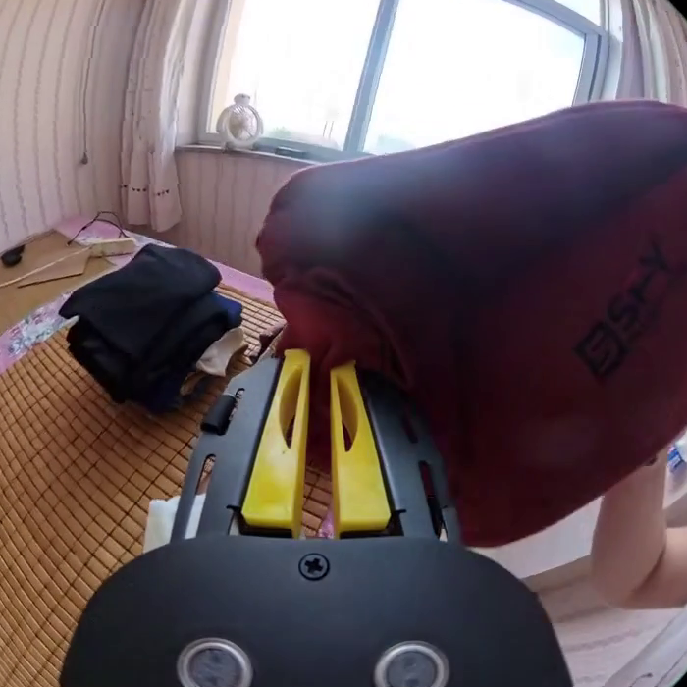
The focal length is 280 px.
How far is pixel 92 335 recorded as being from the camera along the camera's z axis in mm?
269

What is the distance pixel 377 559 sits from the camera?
4.6cm

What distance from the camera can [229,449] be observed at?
2.82 inches

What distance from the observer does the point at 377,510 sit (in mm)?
62

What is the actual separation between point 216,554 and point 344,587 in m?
0.027

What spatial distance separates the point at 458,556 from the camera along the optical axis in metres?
0.046

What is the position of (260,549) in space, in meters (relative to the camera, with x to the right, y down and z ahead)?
(-0.016, 0.042, 0.046)

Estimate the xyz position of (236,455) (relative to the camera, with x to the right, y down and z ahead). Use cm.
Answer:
(-3.0, 3.2, 7.0)

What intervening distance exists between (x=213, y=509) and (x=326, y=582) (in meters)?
0.033

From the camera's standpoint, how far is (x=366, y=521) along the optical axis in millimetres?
60

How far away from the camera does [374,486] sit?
0.068m

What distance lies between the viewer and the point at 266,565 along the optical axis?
4.3cm

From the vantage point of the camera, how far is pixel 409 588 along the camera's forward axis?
0.041 metres

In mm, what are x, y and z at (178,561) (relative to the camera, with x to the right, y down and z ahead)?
(-33, 45, 40)
